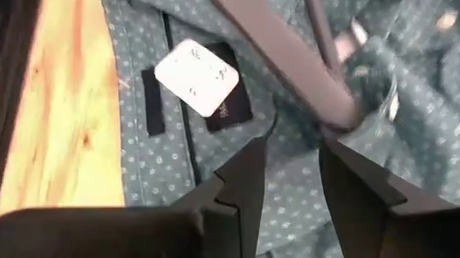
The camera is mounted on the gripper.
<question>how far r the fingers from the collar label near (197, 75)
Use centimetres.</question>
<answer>about 11.0 cm</answer>
